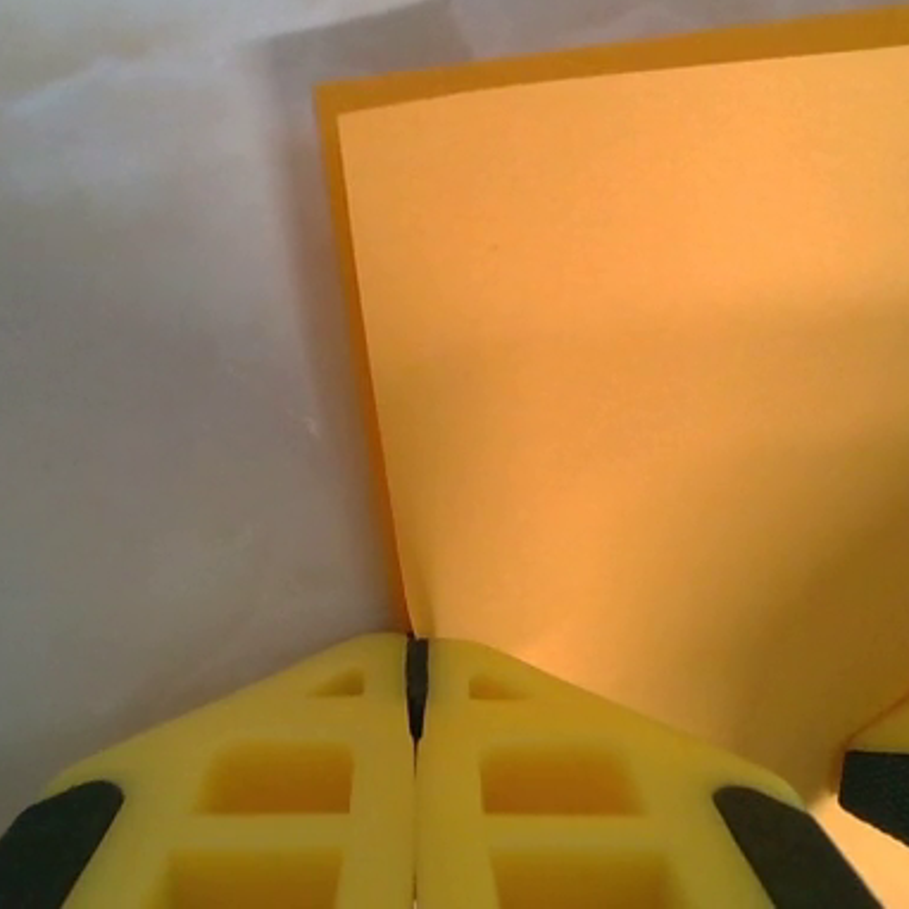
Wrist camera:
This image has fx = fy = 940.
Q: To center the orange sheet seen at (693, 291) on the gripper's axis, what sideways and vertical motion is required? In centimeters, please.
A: 2.9 centimeters right / 3.4 centimeters up.
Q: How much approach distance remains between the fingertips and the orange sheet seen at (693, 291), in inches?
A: 0.9 inches.
